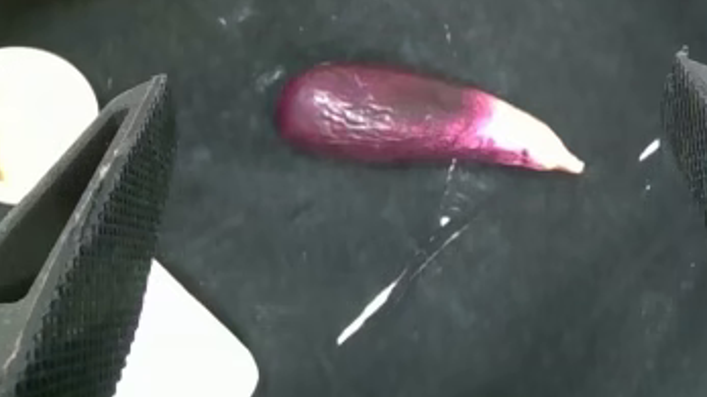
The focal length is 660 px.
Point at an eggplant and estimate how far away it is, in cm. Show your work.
Pixel: (420, 119)
Opposite edges: (428, 161), (433, 78)
Apparent size = sqrt((433 - 428)^2 + (161 - 78)^2) = 83 px
Physical size ≈ 4.0 cm
Depth = focal length * physical size / apparent size = 660 * 4.0 / 83 = 31.8 cm
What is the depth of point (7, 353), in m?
0.066
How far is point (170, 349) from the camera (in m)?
0.256
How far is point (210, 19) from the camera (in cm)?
31.6
